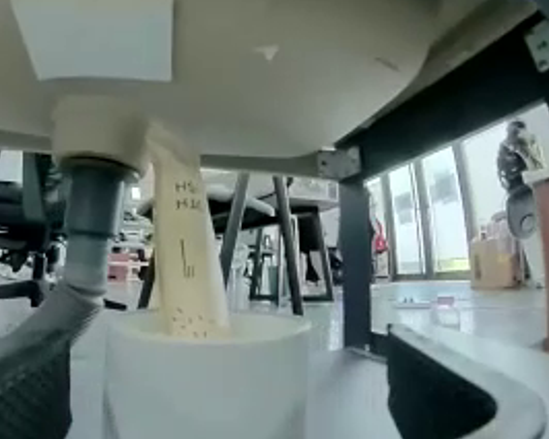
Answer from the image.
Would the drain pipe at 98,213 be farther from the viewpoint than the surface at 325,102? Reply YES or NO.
NO

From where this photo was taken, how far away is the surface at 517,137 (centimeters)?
About 243.4 cm

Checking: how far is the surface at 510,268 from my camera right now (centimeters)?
About 260.6 cm

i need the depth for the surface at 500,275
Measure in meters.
About 2.703 m

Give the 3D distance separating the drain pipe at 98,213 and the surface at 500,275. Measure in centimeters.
About 344.3 cm

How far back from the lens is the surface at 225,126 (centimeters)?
About 23.6 cm

